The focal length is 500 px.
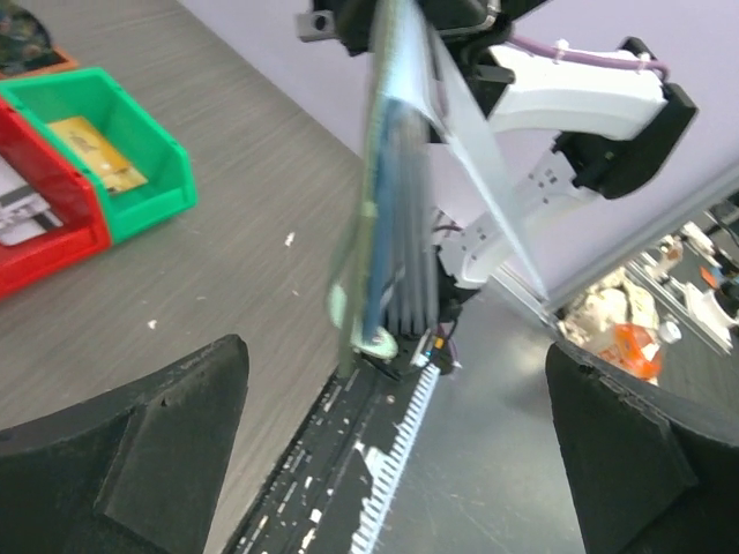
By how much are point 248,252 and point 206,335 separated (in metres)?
0.138

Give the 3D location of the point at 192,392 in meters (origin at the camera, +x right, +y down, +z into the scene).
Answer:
(-0.038, 0.025, 0.111)

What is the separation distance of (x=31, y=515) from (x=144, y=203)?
0.548 metres

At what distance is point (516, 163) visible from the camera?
849 millimetres

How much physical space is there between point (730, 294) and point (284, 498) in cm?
139.3

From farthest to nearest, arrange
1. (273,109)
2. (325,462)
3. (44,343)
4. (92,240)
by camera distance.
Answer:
(273,109), (325,462), (92,240), (44,343)

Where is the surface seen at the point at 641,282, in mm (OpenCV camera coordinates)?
(740, 14, 1306)

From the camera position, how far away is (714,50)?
64.9 centimetres

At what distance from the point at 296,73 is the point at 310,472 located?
67.9cm

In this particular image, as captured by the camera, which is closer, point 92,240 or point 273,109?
point 92,240

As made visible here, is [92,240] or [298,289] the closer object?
[92,240]

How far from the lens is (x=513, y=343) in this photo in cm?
86.1

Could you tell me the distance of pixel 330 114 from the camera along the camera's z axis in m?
0.916

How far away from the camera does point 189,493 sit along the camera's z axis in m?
0.109

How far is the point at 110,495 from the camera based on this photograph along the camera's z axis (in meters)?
0.081

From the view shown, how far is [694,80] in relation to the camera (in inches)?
26.61

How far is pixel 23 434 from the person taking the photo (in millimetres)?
77
